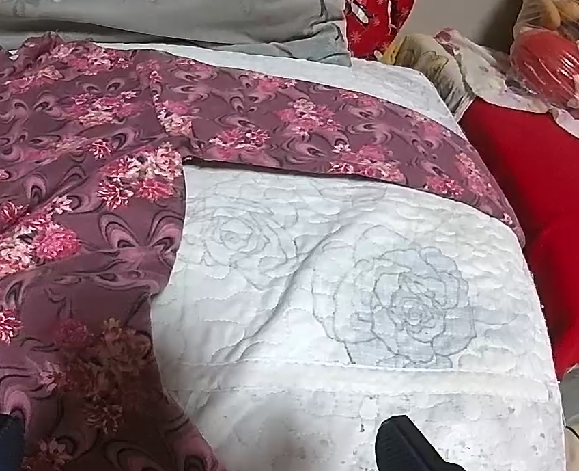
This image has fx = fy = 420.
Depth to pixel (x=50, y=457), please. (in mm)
140 mm
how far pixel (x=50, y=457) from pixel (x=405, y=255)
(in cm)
23.7 cm
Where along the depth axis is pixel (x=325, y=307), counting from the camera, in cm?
23.1 cm
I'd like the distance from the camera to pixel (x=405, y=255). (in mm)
272 mm
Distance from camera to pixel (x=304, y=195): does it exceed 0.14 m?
yep
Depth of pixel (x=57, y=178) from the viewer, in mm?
227 mm
